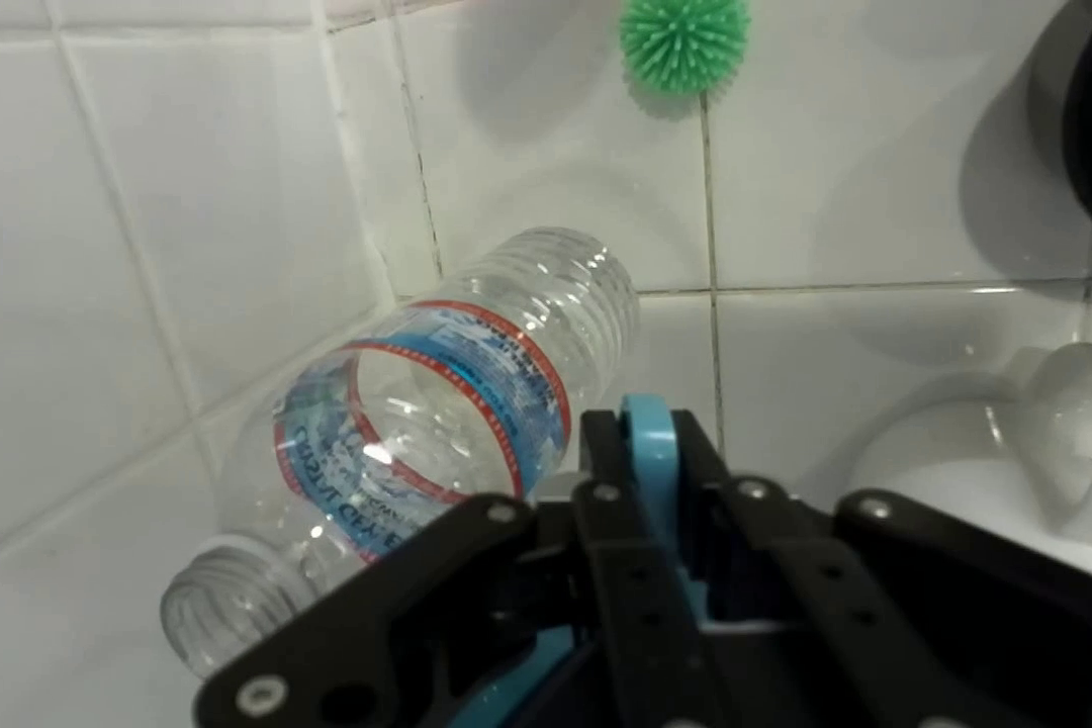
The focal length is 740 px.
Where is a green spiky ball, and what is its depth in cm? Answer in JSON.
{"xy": [681, 33], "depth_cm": 21.8}
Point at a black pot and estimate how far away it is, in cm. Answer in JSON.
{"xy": [1091, 74], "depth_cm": 15.8}
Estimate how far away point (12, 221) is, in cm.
18.7
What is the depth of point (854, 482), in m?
0.272
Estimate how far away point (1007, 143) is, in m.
0.220
